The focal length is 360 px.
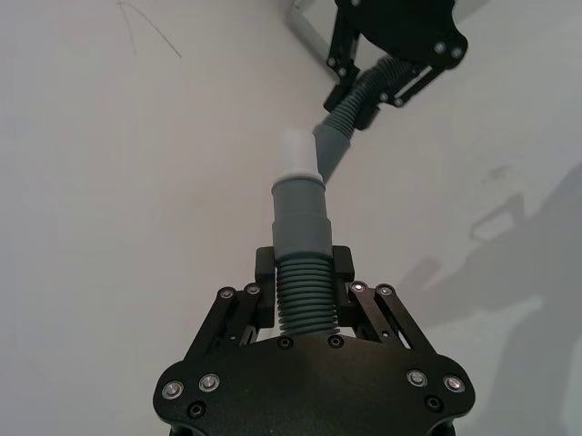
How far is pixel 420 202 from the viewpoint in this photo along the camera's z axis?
0.442 m

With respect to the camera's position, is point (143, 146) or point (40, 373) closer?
point (40, 373)

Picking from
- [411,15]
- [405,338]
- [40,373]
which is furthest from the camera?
[40,373]

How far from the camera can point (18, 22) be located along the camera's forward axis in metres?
0.404

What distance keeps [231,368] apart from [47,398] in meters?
0.272

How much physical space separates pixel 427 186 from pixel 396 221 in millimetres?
63

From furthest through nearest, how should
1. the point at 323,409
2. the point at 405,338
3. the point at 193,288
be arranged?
the point at 193,288 → the point at 405,338 → the point at 323,409

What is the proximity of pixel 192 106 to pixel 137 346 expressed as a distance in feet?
1.143

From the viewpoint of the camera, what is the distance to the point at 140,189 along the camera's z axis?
0.416 meters

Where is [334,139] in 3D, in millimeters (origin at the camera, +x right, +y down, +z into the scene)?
(25, -46, 204)

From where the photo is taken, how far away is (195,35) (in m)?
0.603

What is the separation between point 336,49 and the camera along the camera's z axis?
0.213 meters

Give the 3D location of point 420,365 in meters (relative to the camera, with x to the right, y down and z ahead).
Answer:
(0.035, 0.040, 0.097)

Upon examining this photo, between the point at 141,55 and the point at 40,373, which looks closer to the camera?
the point at 40,373

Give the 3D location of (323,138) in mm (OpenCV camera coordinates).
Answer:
(19, -46, 204)

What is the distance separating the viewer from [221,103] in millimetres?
577

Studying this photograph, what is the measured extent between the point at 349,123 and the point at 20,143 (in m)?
0.332

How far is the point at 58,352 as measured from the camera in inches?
11.60

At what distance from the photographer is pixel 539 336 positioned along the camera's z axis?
23.7cm

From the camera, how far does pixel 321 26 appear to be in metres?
0.861

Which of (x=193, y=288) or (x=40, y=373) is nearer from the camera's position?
(x=40, y=373)

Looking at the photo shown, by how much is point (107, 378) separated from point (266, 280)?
0.249 m

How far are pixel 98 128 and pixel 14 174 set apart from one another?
109mm
